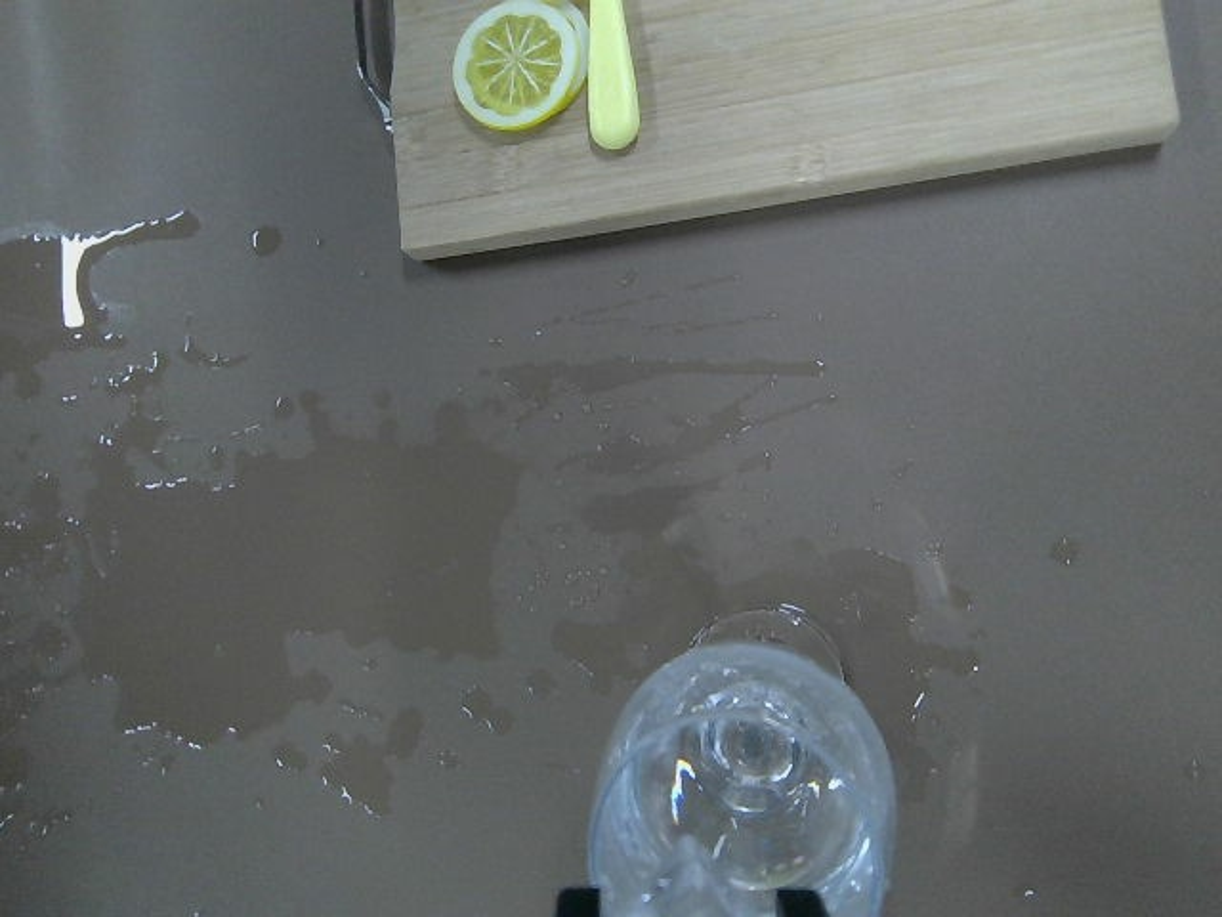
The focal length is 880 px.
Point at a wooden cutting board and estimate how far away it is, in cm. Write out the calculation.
Pixel: (774, 100)
Opposite edges: (396, 129), (1171, 129)
Apparent span = 1171 - 396 = 775 px
True span ~ 32.8 cm
Depth = focal length * true span / apparent span = 880 * 32.8 / 775 = 37.2 cm
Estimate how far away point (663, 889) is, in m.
0.210
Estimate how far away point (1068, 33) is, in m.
0.355
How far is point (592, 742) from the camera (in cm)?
38.9
